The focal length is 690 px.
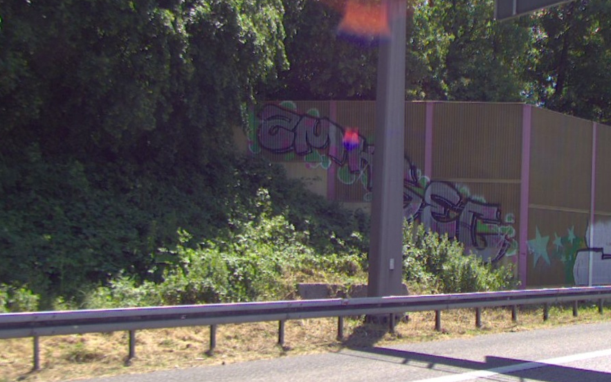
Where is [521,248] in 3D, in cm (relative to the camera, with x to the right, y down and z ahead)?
(662, 168, 2075)

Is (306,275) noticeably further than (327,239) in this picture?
No

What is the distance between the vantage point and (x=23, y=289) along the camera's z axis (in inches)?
442

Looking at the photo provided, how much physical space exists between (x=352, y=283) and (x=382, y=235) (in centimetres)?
138

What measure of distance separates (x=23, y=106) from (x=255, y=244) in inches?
211

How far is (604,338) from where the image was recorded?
39.2ft

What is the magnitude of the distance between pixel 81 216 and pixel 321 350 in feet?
19.8

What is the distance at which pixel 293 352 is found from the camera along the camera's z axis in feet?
34.0

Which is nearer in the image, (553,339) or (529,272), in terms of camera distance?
(553,339)

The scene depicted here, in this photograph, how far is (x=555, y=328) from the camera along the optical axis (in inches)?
545

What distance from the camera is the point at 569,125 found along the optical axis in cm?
2238

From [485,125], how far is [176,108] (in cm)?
933

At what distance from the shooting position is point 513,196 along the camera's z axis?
68.6ft

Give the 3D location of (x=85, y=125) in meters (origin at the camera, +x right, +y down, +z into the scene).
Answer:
(-5.01, -1.41, 16.09)

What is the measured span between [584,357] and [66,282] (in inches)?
338

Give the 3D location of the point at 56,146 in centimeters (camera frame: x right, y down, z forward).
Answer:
(-573, -97, 1622)

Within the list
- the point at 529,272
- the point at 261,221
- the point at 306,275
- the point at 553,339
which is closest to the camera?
the point at 553,339

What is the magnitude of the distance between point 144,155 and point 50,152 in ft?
8.70

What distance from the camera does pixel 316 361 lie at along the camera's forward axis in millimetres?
9417

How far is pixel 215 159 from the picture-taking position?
18.9m

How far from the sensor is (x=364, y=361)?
30.9ft

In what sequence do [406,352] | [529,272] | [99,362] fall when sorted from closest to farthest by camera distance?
[99,362]
[406,352]
[529,272]

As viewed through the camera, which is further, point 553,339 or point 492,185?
point 492,185
